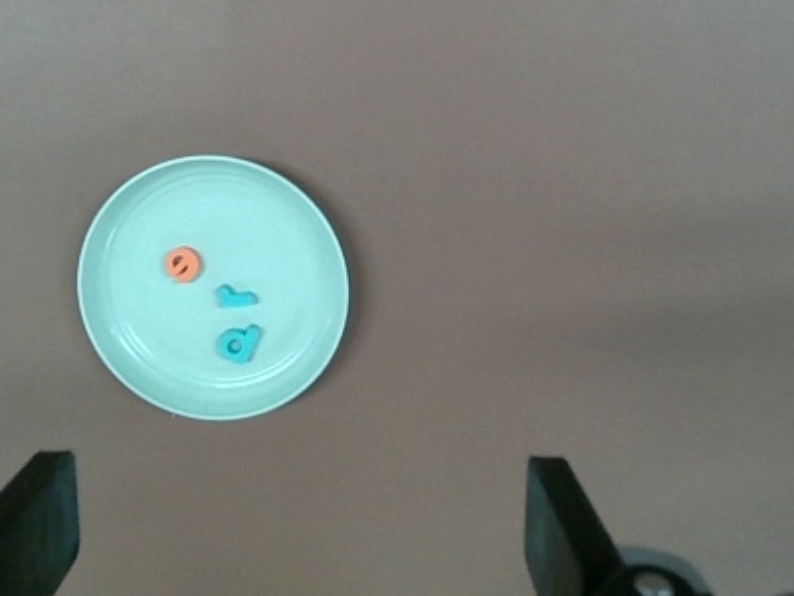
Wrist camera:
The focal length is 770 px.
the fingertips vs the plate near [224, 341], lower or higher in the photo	Lower
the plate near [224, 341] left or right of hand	Left
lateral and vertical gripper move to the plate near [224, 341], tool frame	Left 9 cm, then down 10 cm
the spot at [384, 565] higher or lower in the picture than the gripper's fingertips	Lower
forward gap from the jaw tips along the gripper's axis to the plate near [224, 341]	41 cm
